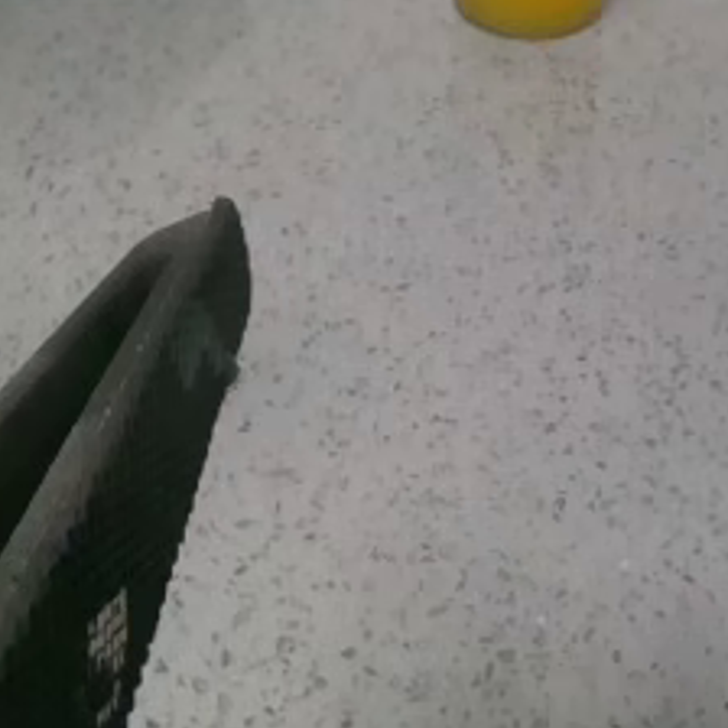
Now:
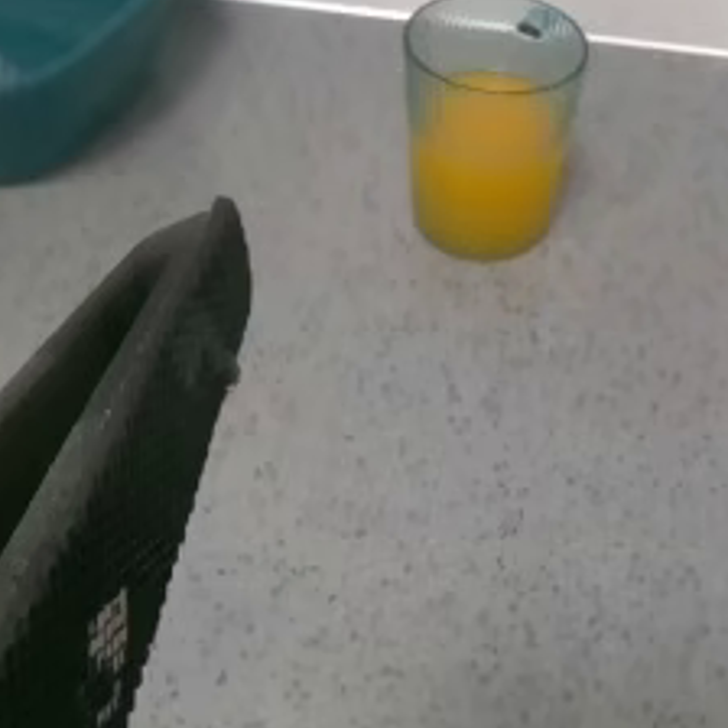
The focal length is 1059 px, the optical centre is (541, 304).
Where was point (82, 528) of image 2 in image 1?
on the gripper
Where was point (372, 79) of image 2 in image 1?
out of view
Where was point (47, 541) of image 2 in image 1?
on the gripper
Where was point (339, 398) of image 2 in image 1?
[377, 163]
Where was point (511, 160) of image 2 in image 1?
out of view
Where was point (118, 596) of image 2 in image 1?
on the gripper
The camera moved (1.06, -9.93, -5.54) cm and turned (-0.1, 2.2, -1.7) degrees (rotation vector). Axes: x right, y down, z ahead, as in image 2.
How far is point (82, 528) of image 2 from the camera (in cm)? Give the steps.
Same point in image 1: it moves with the camera, so can't triangulate
Depth by eye: about 8.0 cm
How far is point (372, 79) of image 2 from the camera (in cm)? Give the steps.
Same point in image 1: out of view, so can't triangulate
Depth by eye: about 63.2 cm
